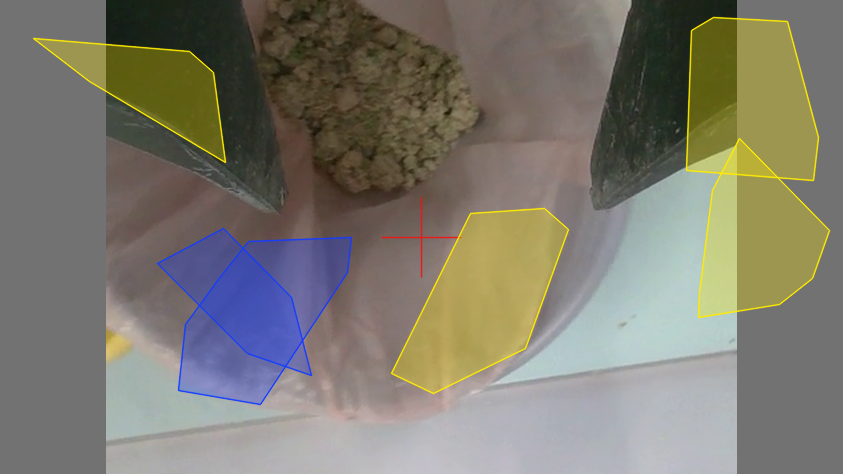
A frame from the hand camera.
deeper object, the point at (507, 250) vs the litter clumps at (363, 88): litter clumps at (363, 88)
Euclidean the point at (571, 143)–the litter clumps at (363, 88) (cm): 19.4
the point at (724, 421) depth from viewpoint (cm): 46.0
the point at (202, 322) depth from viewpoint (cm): 23.0
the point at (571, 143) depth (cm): 20.8
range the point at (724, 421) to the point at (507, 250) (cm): 35.2
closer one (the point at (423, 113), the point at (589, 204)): point at (589, 204)
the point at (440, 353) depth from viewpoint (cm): 24.2
